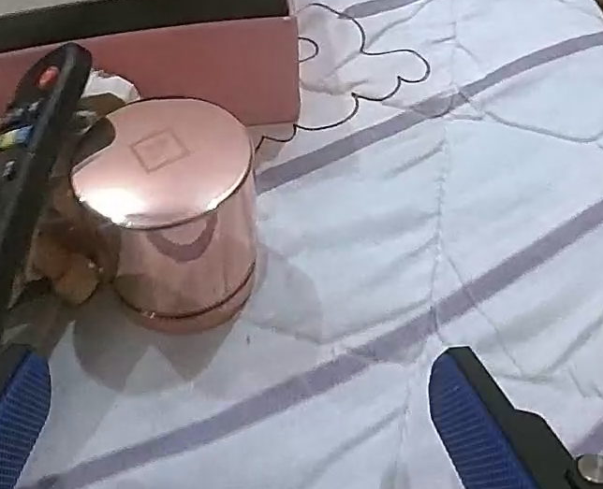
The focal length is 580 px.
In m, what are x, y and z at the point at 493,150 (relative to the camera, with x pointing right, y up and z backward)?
(0.068, 0.032, -0.194)

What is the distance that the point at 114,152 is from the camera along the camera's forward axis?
5.27 inches

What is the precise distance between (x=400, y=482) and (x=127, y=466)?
0.232 ft

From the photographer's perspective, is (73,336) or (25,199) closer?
(25,199)

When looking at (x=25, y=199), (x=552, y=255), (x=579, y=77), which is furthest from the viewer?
(x=579, y=77)

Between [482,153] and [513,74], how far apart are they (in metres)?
0.05

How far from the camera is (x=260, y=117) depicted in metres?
0.20

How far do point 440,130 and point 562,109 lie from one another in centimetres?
5.4

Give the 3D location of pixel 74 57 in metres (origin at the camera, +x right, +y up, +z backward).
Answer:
(-0.058, 0.048, -0.135)

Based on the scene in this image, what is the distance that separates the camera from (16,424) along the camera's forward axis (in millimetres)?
90

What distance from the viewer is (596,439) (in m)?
0.14

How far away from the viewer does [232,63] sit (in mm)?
177

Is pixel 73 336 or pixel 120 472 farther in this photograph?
pixel 73 336

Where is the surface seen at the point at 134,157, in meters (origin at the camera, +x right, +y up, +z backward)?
(-0.040, 0.021, -0.133)

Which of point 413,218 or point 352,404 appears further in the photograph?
point 413,218

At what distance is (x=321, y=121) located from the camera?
20.2 cm

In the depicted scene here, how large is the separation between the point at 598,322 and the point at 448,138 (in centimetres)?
8.2

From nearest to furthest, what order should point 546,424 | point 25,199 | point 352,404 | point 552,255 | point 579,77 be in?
point 546,424 < point 25,199 < point 352,404 < point 552,255 < point 579,77

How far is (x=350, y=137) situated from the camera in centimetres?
19.8

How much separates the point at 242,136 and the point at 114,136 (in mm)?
32

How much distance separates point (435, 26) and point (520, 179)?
0.08m

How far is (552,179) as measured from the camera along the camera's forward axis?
0.19m

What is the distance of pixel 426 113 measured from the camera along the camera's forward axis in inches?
8.00
